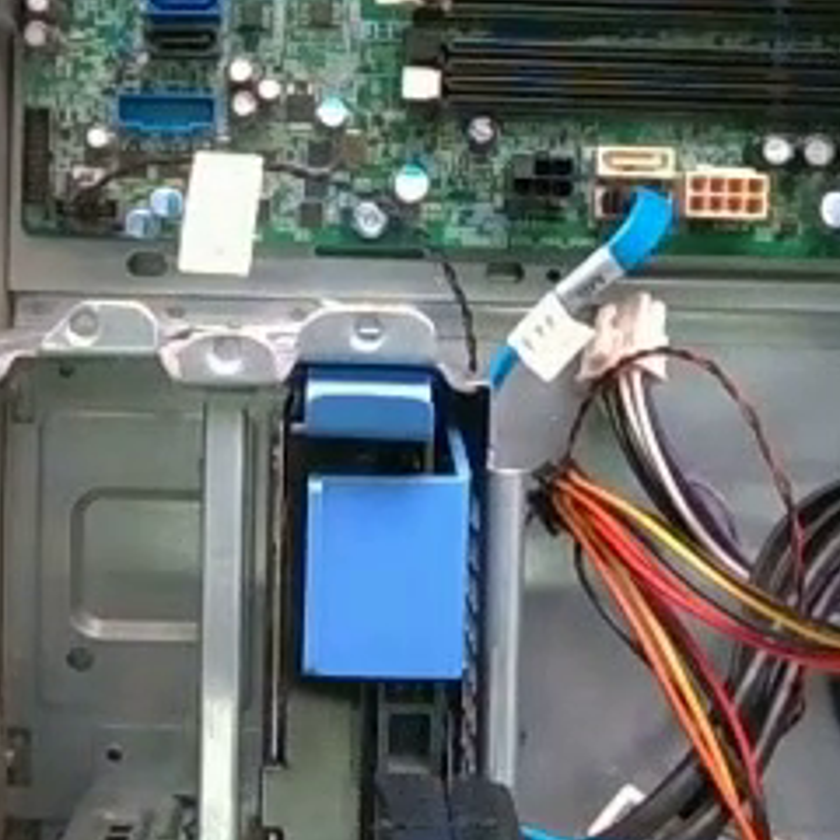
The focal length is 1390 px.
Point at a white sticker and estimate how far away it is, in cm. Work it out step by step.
Location: (229, 183)
Edge pixels: (213, 276), (229, 154)
Size in the image = √((229 - 213)² + (276 - 154)²) = 123 px
Actual size ≈ 2.3 cm
Depth = focal length × actual size / size in the image = 1390 × 2.3 / 123 = 26.0 cm
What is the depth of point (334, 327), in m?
0.178
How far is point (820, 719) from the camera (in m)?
0.340
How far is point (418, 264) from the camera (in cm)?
32.4
